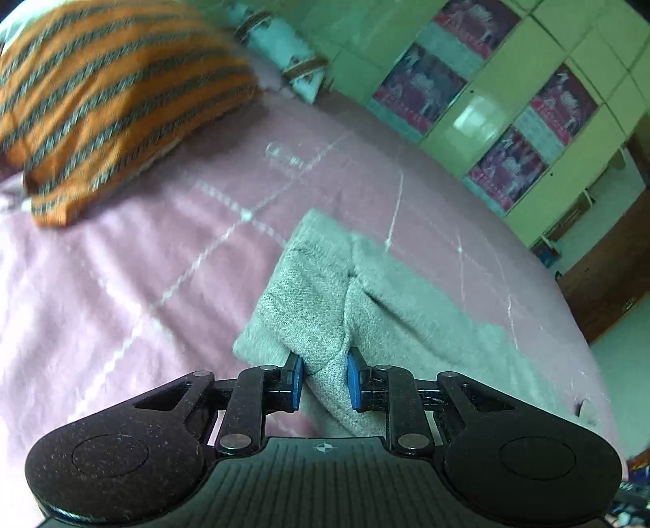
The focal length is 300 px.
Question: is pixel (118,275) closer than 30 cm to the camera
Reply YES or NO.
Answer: YES

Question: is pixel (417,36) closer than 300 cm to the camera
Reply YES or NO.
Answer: YES

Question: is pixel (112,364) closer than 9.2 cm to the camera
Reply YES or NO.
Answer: NO

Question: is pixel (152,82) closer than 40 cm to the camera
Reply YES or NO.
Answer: YES

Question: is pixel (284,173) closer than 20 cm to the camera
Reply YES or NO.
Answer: NO

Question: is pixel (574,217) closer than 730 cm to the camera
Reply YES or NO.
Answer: YES

